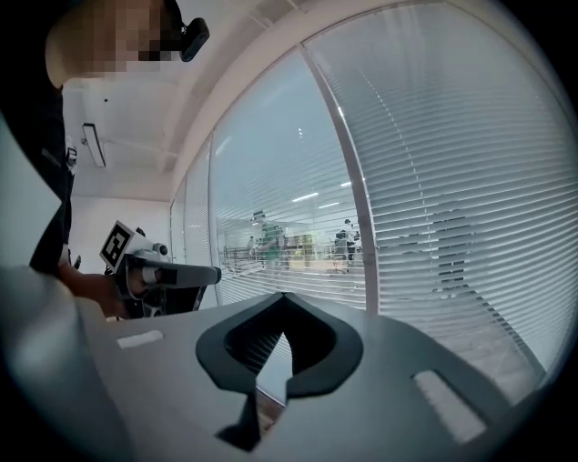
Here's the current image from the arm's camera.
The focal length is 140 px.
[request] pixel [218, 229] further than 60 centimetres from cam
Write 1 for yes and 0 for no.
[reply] 1
